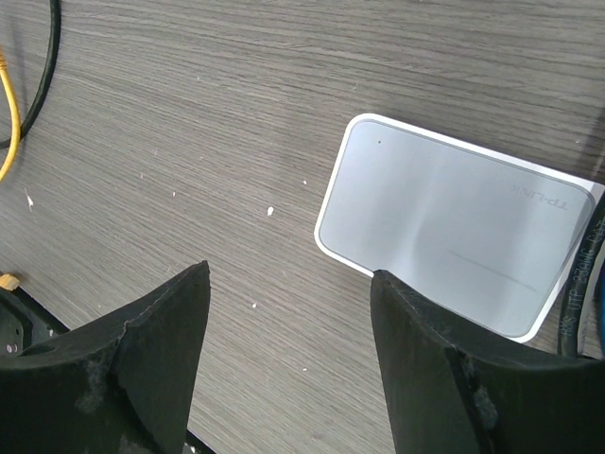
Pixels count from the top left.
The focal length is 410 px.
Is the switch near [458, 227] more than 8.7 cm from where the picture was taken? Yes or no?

Yes

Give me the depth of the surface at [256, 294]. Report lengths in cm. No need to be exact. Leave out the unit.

26

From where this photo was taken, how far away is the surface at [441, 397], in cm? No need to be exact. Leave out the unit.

8

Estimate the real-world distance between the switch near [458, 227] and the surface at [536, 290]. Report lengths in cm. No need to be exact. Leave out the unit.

4

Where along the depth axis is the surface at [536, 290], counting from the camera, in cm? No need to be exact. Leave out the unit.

16

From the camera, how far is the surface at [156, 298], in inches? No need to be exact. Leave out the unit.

4

